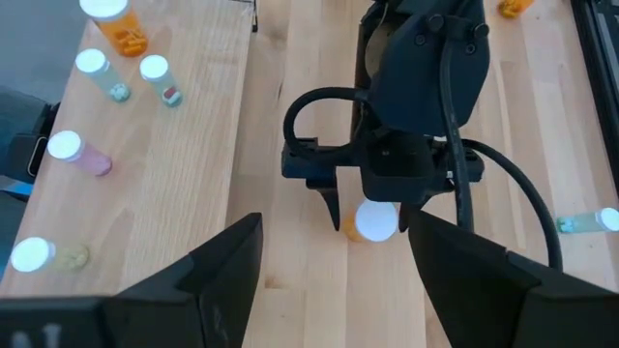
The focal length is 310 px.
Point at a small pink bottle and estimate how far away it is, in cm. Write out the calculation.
Location: (70, 149)
Endpoints: (51, 138), (110, 167)
Size in pixels = √((110 - 51)² + (167 - 138)²) = 66 px
True size ≈ 6.1 cm
Distance = focal length × true size / size in pixels = 310 × 6.1 / 66 = 28.7 cm
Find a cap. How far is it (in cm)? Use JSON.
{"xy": [33, 252], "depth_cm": 24.3}
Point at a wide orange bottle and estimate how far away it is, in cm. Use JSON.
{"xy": [110, 17], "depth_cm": 31.1}
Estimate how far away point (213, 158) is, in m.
0.346
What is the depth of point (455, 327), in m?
0.080
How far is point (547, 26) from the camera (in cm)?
51.5
